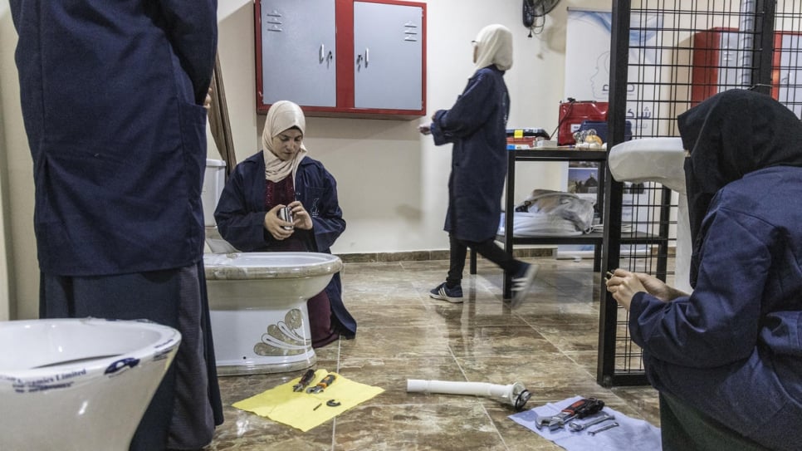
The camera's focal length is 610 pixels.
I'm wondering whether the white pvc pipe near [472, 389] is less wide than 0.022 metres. nope
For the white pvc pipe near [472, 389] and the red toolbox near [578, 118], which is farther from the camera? the red toolbox
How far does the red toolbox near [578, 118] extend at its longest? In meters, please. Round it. approximately 0.4 metres
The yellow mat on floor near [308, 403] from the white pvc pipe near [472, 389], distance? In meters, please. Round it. approximately 0.5 metres
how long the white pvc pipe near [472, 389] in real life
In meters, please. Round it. approximately 0.4 metres
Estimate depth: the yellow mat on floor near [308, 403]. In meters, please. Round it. approximately 1.8 metres
